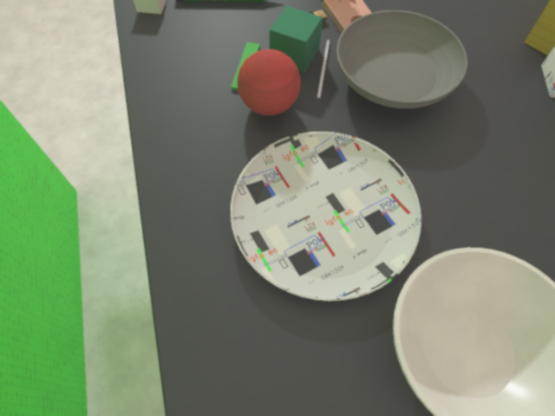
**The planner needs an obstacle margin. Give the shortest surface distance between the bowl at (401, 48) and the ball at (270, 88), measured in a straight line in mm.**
Approx. 40 millimetres

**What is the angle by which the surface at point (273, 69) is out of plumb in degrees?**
Approx. 66°

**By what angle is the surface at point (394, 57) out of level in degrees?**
Approx. 0°

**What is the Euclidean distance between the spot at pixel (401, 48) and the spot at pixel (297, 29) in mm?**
Approx. 112 millimetres

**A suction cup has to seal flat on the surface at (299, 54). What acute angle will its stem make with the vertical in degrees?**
Approx. 90°

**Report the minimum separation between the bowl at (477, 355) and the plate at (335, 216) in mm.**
Approx. 16 millimetres

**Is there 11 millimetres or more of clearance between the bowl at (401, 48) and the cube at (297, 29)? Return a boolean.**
True

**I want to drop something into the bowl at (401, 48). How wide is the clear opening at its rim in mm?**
Approx. 117 millimetres

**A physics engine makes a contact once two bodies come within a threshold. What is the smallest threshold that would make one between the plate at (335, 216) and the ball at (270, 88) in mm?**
Approx. 25 millimetres

